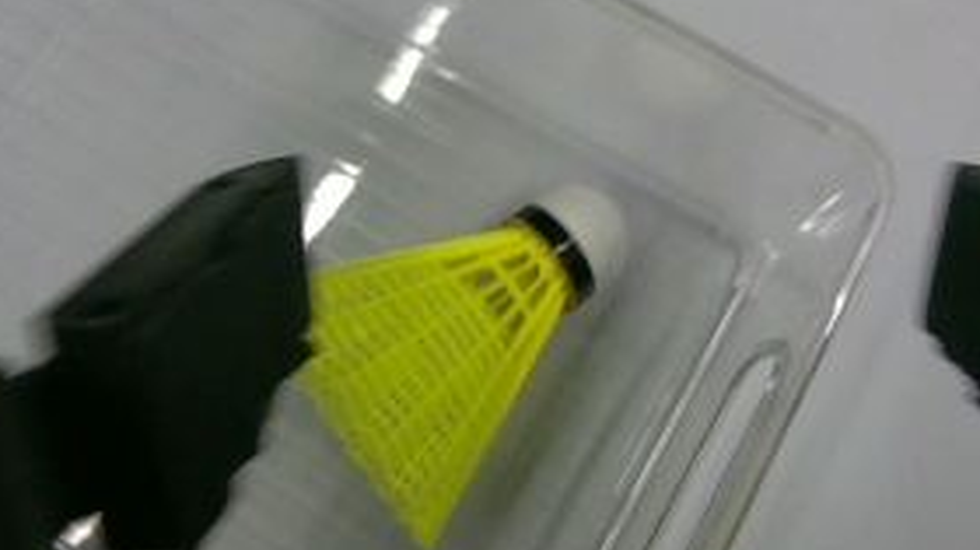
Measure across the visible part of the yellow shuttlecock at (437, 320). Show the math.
Physical size: about 4.4 cm
Edge pixels: (353, 263), (522, 377)
Size in the image = sqrt((522 - 353)^2 + (377 - 263)^2) = 204 px
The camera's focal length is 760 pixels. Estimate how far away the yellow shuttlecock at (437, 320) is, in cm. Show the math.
Distance = focal length * physical size / size in the image = 760 * 4.4 / 204 = 16.4 cm
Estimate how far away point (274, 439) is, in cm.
18.8
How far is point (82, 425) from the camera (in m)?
0.064
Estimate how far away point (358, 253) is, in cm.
19.9
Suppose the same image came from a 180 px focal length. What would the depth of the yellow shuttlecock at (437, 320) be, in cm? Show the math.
Distance = focal length * physical size / size in the image = 180 * 4.4 / 204 = 3.9 cm
